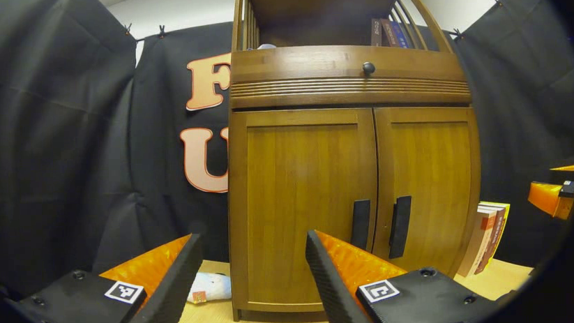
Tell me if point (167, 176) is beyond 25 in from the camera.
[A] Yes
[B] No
A

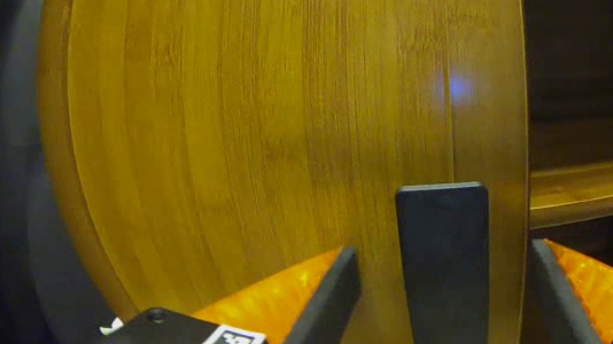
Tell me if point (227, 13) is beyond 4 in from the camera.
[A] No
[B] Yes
B

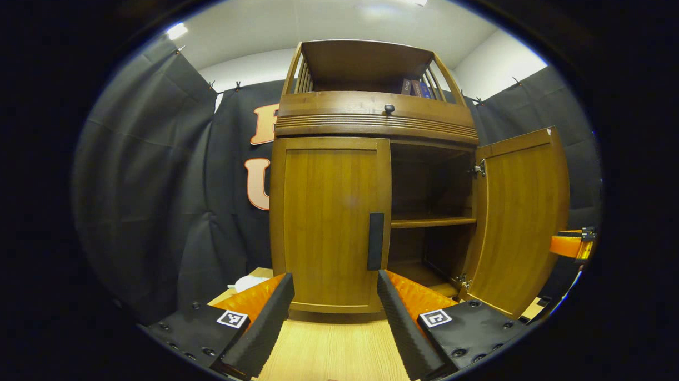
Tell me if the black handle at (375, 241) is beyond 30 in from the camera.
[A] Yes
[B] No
B

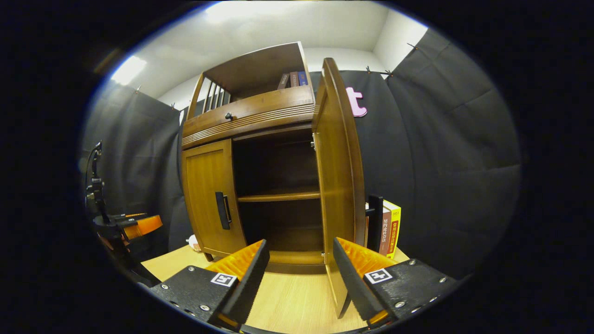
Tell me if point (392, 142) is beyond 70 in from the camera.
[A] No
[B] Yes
A

